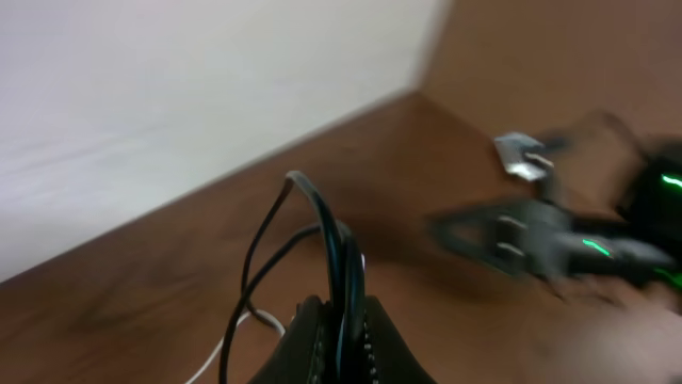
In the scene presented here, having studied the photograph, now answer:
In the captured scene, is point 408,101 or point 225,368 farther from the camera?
point 408,101

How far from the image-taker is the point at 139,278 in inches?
17.36

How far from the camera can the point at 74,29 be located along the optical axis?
0.314m

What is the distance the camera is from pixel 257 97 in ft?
1.806

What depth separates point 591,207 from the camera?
0.789m

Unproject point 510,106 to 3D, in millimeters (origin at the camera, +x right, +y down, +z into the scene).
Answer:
(402, -207, 827)

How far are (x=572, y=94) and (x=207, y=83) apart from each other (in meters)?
0.730

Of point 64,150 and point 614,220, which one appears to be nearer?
point 614,220

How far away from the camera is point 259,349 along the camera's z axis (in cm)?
41.7

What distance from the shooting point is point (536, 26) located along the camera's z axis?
0.719 m

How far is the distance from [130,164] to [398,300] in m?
0.408

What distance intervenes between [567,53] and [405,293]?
23.73 inches

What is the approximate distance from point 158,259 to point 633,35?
88.7 centimetres

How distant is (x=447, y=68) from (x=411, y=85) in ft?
0.378

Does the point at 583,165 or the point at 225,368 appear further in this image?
the point at 583,165

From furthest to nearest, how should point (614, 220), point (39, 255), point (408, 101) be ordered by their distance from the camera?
point (408, 101) > point (39, 255) > point (614, 220)

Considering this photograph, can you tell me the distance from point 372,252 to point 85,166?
1.312 ft

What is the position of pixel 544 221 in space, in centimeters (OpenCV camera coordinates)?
(15.7, 2.3, 27.0)

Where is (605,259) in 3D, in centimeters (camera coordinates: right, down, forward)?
(21.1, 5.4, 27.6)

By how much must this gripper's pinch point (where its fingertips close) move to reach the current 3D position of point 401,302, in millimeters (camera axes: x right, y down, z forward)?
(85, 127, 410)

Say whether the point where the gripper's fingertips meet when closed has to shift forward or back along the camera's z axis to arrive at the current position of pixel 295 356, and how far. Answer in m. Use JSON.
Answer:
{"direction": "back", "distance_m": 0.031}

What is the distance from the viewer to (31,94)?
0.318 meters

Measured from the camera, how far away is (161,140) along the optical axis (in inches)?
17.98

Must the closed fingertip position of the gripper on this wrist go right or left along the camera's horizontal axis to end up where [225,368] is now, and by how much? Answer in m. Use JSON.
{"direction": "left", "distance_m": 0.134}

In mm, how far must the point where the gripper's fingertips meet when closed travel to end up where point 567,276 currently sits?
264

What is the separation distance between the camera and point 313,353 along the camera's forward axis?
2.65 inches

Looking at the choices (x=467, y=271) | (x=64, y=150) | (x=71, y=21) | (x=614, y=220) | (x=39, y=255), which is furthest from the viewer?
(x=467, y=271)
